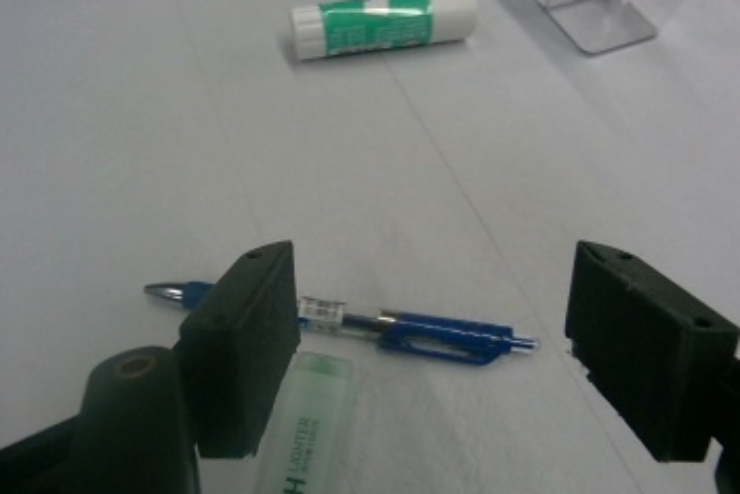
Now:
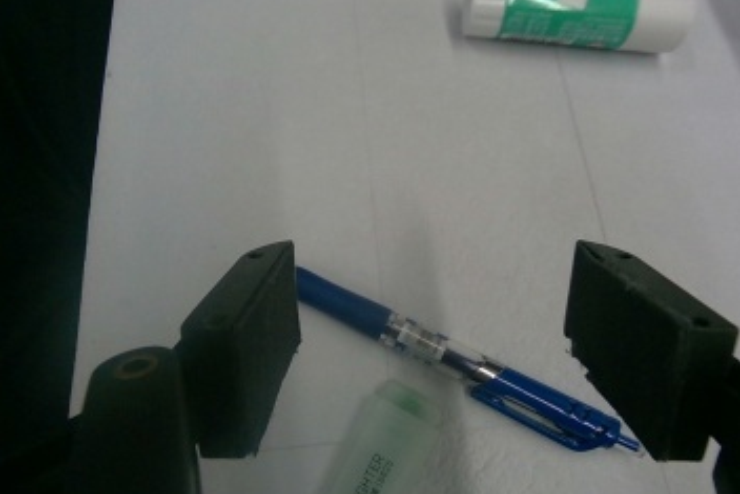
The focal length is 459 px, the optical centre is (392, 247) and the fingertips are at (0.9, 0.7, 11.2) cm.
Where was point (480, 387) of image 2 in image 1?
[383, 336]
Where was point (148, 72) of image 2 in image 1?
[9, 155]
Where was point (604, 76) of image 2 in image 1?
[426, 66]
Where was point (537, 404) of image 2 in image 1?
[438, 334]
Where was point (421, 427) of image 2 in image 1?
[339, 384]
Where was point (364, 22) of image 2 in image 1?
[209, 69]
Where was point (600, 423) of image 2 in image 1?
[493, 333]
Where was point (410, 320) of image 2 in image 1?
[307, 297]
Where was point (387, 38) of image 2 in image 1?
[234, 78]
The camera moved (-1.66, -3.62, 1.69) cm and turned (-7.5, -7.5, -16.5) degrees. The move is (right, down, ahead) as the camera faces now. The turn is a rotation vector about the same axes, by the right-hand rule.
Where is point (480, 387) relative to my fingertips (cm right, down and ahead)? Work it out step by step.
Same point in image 1: (383, 336)
Lens distortion: small
Without the rotation = (383, 336) rotated by (7.5, 7.5, 16.5) degrees = (426, 278)
Disparity in y = 278 − 387 = -109 px
Pixels from centre = 278 − 247 = 31 px
Depth = (focal length × move down − pixels from centre × move ahead) ÷ disparity = (459 × (-3.62) − 31 × 1.69) ÷ (-109) = (-1661.58 − 52.39) ÷ (-109) = -1713.97 ÷ (-109) = 15.7 cm
Right of the camera = (x − centre x) × depth ÷ focal length = (480 − 392) × 15.7 ÷ 459 = 3.0 cm
Down from the camera = (y − centre y) × depth ÷ focal length = (387 − 247) × 15.7 ÷ 459 = 4.8 cm
From the fingertips = (right, down, depth) − fingertips = (3.0, 4.8, 15.7) − (0.9, 0.7, 11.2) = (2.1, 4.1, 4.5) cm
Would the fingertips close on that exact spot? no
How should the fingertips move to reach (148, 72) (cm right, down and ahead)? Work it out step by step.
Same point in image 1: (9, 155)
Lens distortion: small
Without the rotation = (9, 155) rotated by (7.5, 7.5, 16.5) degrees = (132, 9)
Disparity in y = 9 − 72 = -63 px
Pixels from centre = 9 − 247 = -238 px
Depth = (focal length × move down − pixels from centre × move ahead) ÷ disparity = (459 × (-3.62) − (-238) × 1.69) ÷ (-63) = (-1661.58 − (-402.22)) ÷ (-63) = -1259.36 ÷ (-63) = 20.0 cm
Right of the camera = (x − centre x) × depth ÷ focal length = (148 − 392) × 20.0 ÷ 459 = -10.6 cm
Down from the camera = (y − centre y) × depth ÷ focal length = (72 − 247) × 20.0 ÷ 459 = -7.6 cm
From the fingertips = (right, down, depth) − fingertips = (-10.6, -7.6, 20.0) − (0.9, 0.7, 11.2) = (-11.5, -8.3, 8.8) cm
Would the fingertips close on that exact spot? no
